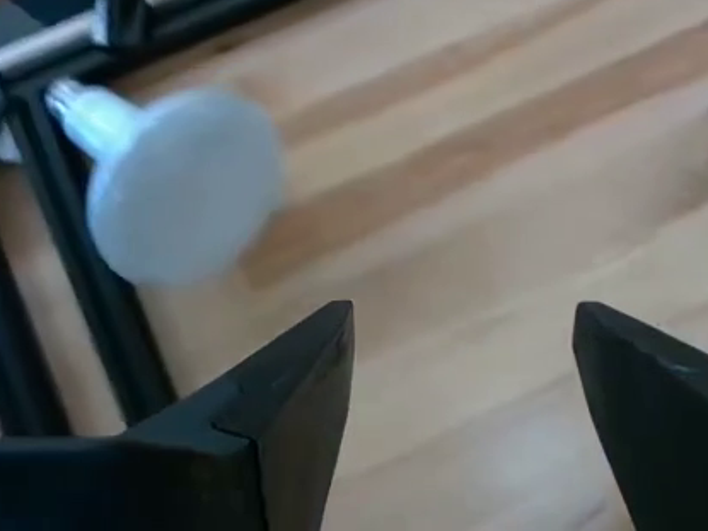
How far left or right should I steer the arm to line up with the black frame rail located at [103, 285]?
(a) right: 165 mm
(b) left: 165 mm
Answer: b
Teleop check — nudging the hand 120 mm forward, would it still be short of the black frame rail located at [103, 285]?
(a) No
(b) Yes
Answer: b
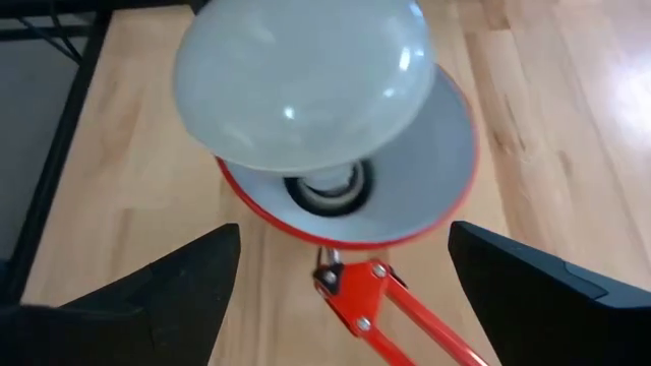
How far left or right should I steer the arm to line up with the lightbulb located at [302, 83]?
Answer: Left: 17 mm
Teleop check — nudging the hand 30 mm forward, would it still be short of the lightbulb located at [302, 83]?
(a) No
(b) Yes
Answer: a
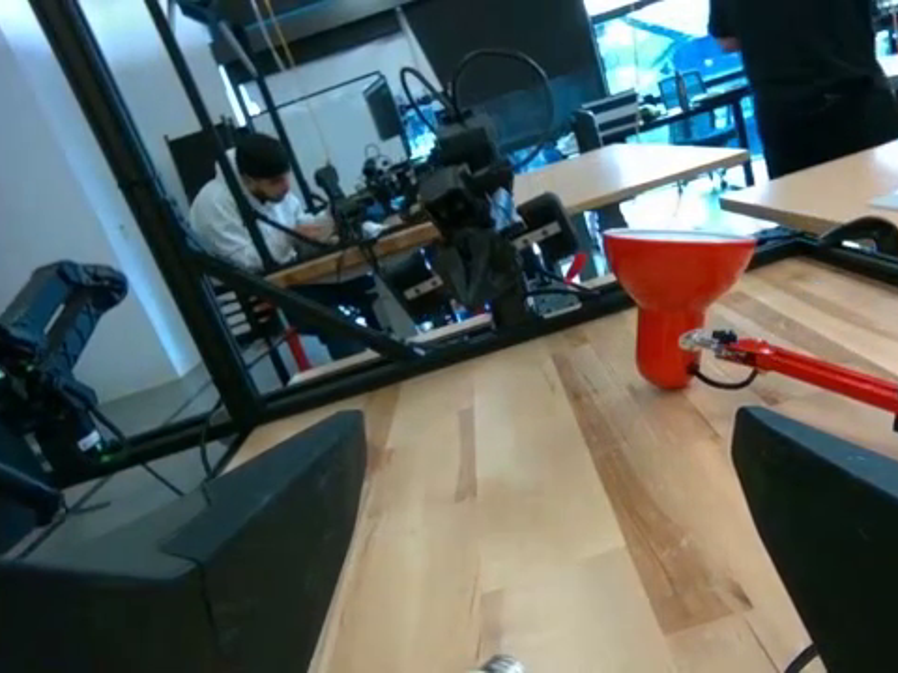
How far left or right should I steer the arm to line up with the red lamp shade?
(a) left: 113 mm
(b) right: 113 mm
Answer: b
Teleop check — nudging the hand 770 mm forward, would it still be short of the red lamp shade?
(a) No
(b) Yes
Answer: a
